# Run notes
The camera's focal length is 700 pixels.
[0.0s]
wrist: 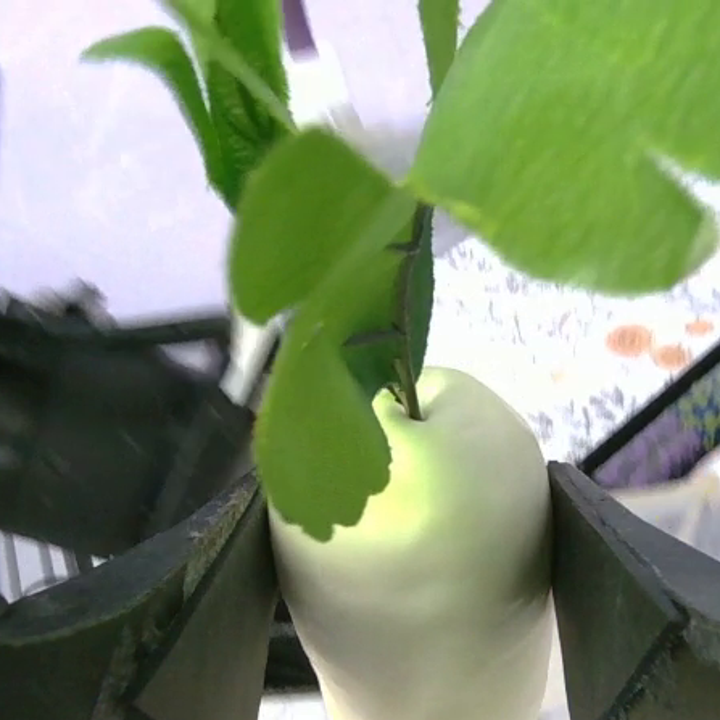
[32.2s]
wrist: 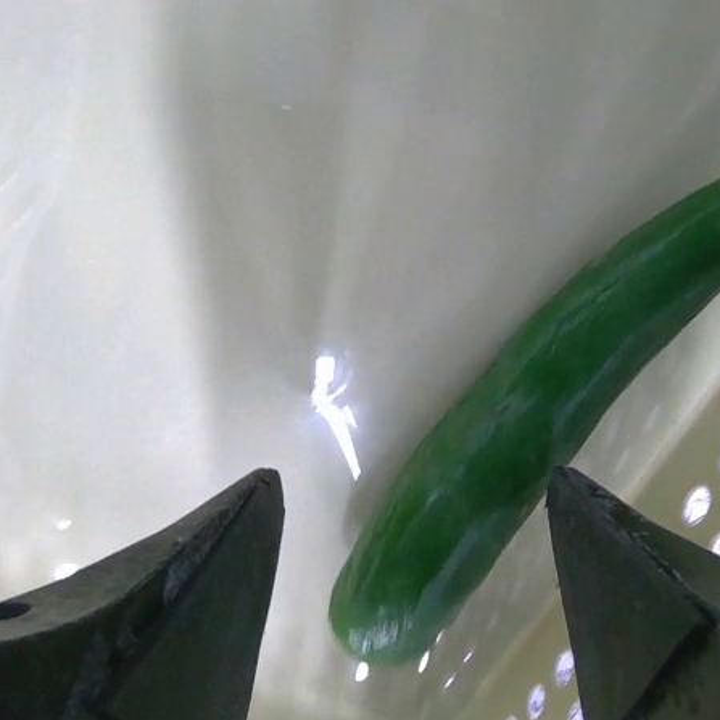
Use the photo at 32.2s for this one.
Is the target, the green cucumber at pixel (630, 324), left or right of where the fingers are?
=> right
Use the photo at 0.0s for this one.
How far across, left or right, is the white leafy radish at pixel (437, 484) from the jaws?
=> right: 0.004 meters
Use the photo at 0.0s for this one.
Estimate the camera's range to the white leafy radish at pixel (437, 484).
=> 0.110 meters
